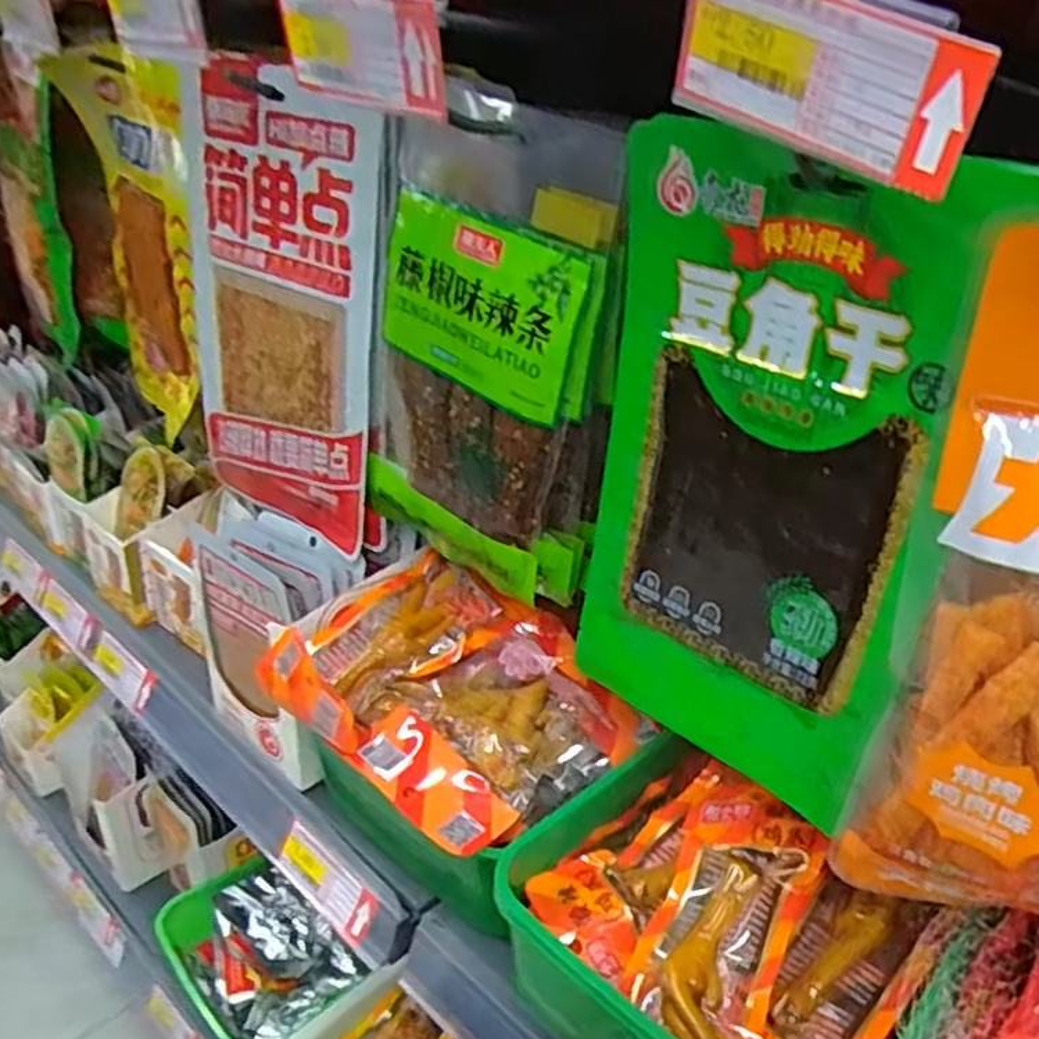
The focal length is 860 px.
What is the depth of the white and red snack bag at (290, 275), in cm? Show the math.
Edge pixels: (287, 67), (262, 506)
Actual size: about 27.2 cm
Apparent size = sqrt((287 - 262)^2 + (506 - 67)^2) = 440 px
Distance = focal length * actual size / apparent size = 860 * 27.2 / 440 = 53.2 cm
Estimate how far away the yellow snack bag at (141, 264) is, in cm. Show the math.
Edge pixels: (64, 51), (180, 434)
Actual size: about 29.0 cm
Apparent size = sqrt((180 - 64)^2 + (434 - 51)^2) = 400 px
Distance = focal length * actual size / apparent size = 860 * 29.0 / 400 = 62.4 cm
